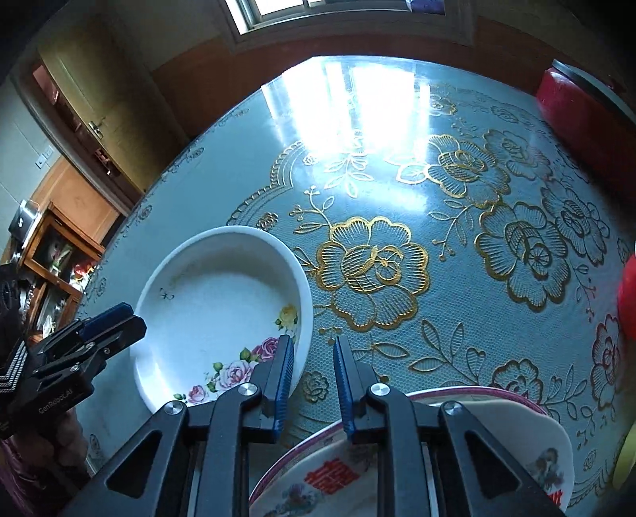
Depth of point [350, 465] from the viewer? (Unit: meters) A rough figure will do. Around 0.09 meters.
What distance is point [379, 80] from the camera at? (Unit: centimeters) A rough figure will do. Estimated at 33 centimeters.
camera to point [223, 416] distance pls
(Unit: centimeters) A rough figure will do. The depth is 6 centimeters.
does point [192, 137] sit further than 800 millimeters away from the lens yes
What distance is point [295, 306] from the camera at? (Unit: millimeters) Close to 153 millimeters.
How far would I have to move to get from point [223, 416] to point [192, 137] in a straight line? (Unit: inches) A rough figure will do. The distance is about 107 inches.
